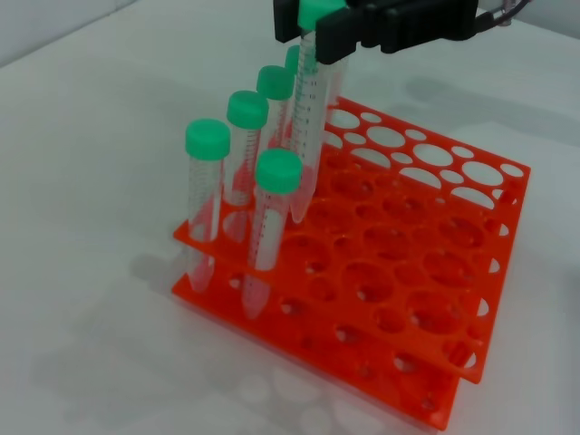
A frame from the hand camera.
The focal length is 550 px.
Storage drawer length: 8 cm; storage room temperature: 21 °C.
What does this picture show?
A black gripper is holding a clear tube with a green cap over a red rack that has other green-capped tubes in it.
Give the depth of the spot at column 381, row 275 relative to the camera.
About 11.6 inches.
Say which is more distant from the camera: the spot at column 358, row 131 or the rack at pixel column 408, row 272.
The spot at column 358, row 131.
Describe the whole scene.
A red rack with rows of round holes sits on a pale surface. Several clear tubes with green caps stand along one side of it, while many of its holes are empty. A black gripper reaches in from the top and holds one of the tubes by its cap.
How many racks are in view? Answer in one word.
One
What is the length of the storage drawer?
It is 8 cm.
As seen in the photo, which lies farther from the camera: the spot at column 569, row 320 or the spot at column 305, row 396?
The spot at column 569, row 320.
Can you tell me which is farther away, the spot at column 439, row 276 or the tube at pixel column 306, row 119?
The spot at column 439, row 276.
